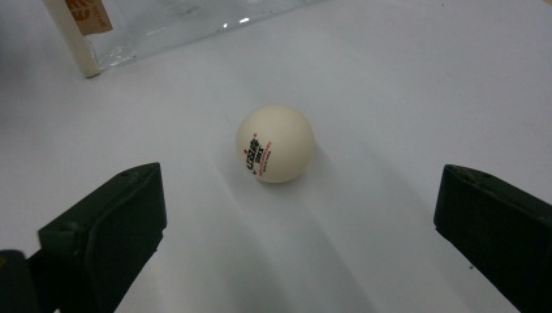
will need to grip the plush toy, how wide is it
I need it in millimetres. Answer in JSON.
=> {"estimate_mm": null}
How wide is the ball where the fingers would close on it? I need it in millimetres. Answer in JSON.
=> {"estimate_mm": 38}
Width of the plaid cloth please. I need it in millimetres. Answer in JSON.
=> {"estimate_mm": null}
